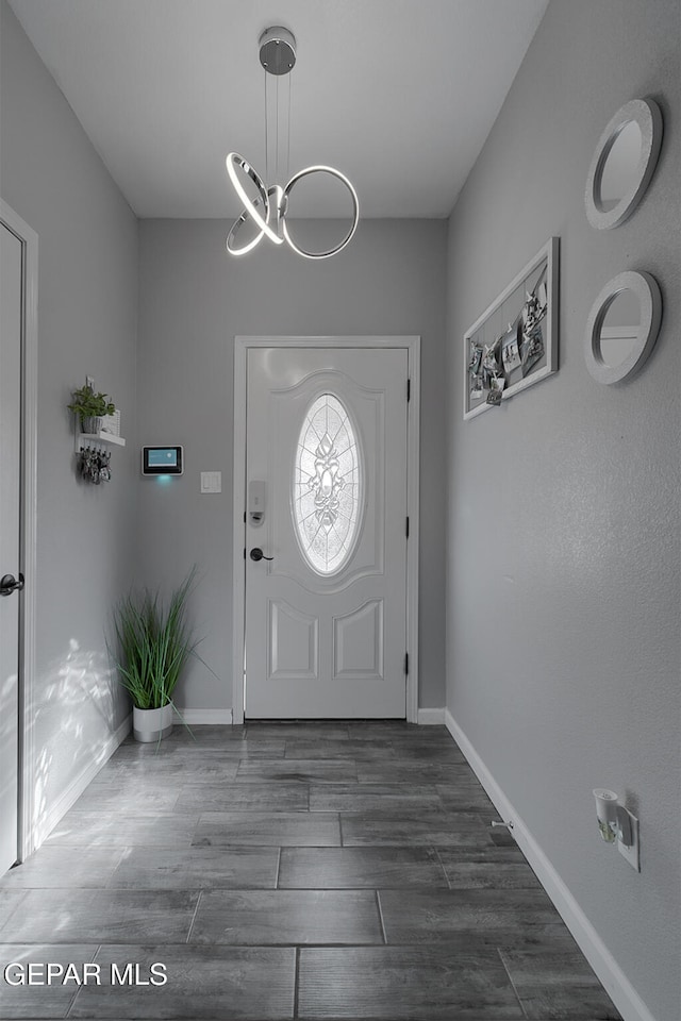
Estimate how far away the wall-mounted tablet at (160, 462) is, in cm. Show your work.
Opposite edges: (141, 460), (183, 460)
Physical span ≈ 22.2 cm
Apparent span = 183 - 141 = 42 px
Focal length ≈ 610 px
Distance from the camera = focal length · physical span / apparent span = 610 · 22.2 / 42 = 322.4 cm
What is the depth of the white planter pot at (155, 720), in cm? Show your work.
Opposite edges: (132, 721), (173, 721)
Physical span ≈ 20.7 cm
Apparent span = 173 - 132 = 41 px
Distance from the camera = focal length · physical span / apparent span = 610 · 20.7 / 41 = 308.0 cm
